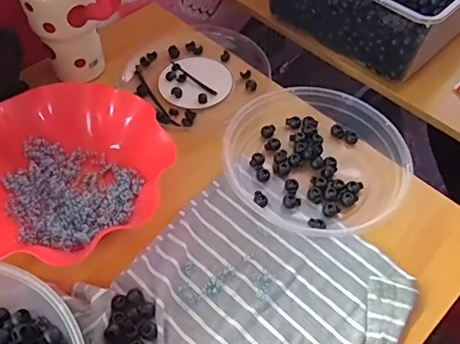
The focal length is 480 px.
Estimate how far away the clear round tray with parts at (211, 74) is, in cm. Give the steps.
Endpoints: (135, 93), (261, 48)
Physical size ≈ 18.3 cm
Size in pixels = √((261 - 135)² + (93 - 48)²) = 134 px
Depth = focal length · physical size / size in pixels = 480 · 18.3 / 134 = 65.6 cm
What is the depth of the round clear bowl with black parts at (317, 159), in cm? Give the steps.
Endpoints: (224, 160), (412, 161)
Physical size ≈ 21.6 cm
Size in pixels = √((412 - 224)² + (161 - 160)²) = 188 px
Depth = focal length · physical size / size in pixels = 480 · 21.6 / 188 = 55.1 cm
